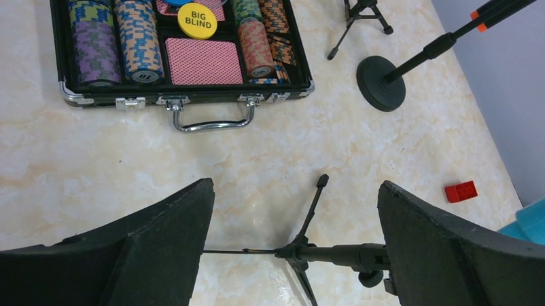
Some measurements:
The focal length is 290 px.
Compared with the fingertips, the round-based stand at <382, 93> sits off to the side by 0.16 meters to the right.
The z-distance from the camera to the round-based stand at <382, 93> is 0.53 meters.
